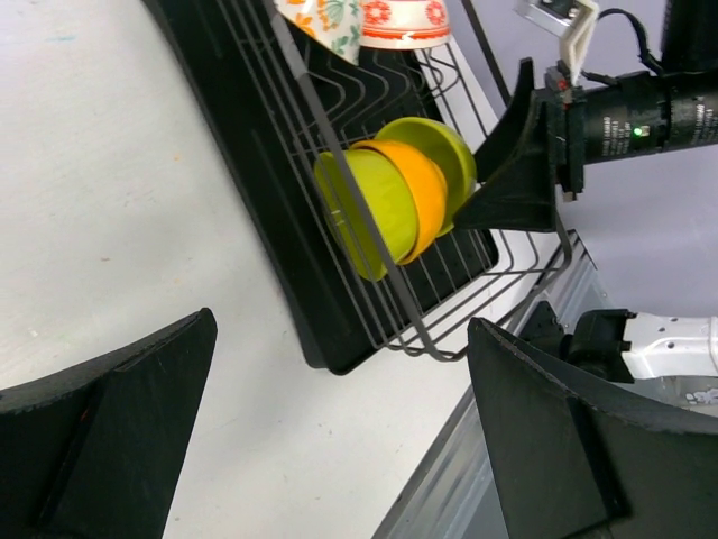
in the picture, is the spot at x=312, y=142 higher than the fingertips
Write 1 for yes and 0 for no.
1
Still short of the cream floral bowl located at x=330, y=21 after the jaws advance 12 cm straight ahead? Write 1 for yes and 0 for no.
1
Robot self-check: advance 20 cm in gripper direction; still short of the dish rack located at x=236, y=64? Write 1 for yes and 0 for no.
1
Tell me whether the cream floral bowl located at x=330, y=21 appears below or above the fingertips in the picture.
above
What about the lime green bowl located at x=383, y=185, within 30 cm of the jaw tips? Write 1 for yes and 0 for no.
1
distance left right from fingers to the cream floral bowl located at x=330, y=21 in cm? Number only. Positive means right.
-1.9
